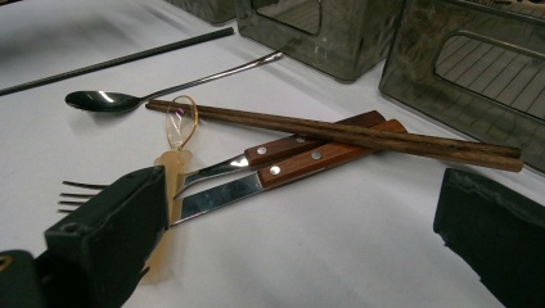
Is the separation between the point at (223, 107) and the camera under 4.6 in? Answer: no
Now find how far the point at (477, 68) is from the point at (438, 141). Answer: Estimated: 4.9 in.
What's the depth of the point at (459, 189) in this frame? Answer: 2.9 in, roughly.
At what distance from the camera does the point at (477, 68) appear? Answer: The camera is 9.0 in from the point at (477, 68).
